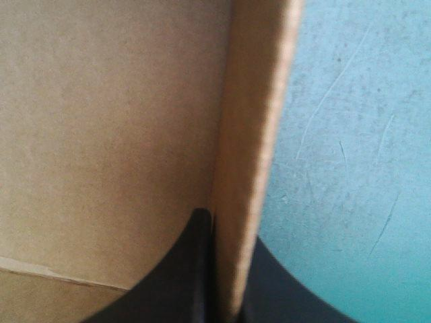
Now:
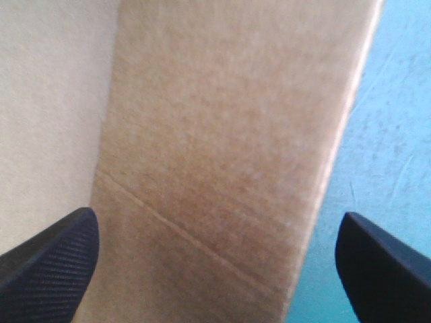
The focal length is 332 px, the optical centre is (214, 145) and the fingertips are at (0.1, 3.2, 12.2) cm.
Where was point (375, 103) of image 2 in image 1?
[358, 70]
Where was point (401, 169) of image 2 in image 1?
[385, 127]
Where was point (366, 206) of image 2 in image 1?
[355, 163]
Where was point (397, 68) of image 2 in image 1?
[375, 38]
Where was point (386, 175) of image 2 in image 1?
[372, 133]
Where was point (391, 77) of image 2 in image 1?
[370, 46]
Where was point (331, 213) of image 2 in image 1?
[324, 171]
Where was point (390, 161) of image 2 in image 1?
[374, 121]
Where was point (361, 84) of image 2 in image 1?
[345, 53]
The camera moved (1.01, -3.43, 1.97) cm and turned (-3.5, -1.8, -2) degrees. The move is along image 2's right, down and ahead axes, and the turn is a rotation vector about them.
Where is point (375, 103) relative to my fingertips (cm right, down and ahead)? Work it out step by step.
In image 1: (358, 70)
Lens distortion: small
Corrected for the turn = (358, 70) rotated by (3.5, 1.8, 2) degrees = (376, 53)
Shift in y = 53 − 103 = -50 px
Pixels from centre = 53 − 145 = -92 px
Depth = (focal length × move down − pixels from centre × move ahead) ÷ shift = (332 × (-3.43) − (-92) × 1.97) ÷ (-50) = (-1138.76 − (-181.24)) ÷ (-50) = -957.52 ÷ (-50) = 19.2 cm
Right of the camera = (x − centre x) × depth ÷ focal length = (375 − 214) × 19.2 ÷ 332 = 9.3 cm
Down from the camera = (y − centre y) × depth ÷ focal length = (103 − 145) × 19.2 ÷ 332 = -2.4 cm
From the fingertips = (right, down, depth) − fingertips = (9.3, -2.4, 19.2) − (0.1, 3.2, 12.2) = (9.2, -5.6, 7.0) cm
Between the fingers? no
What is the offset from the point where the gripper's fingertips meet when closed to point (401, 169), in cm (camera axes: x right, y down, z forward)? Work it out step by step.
In image 1: (385, 127)
Lens distortion: small
Corrected for the turn = (385, 127) rotated by (3.5, 1.8, 2) degrees = (400, 112)
Shift in y = 112 − 169 = -57 px
Pixels from centre = 112 − 145 = -33 px
Depth = (focal length × move down − pixels from centre × move ahead) ÷ shift = (332 × (-3.43) − (-33) × 1.97) ÷ (-57) = (-1138.76 − (-65.01)) ÷ (-57) = -1073.75 ÷ (-57) = 18.8 cm
Right of the camera = (x − centre x) × depth ÷ focal length = (401 − 214) × 18.8 ÷ 332 = 10.6 cm
Down from the camera = (y − centre y) × depth ÷ focal length = (169 − 145) × 18.8 ÷ 332 = 1.4 cm
From the fingertips = (right, down, depth) − fingertips = (10.6, 1.4, 18.8) − (0.1, 3.2, 12.2) = (10.5, -1.8, 6.6) cm
Between the fingers? no
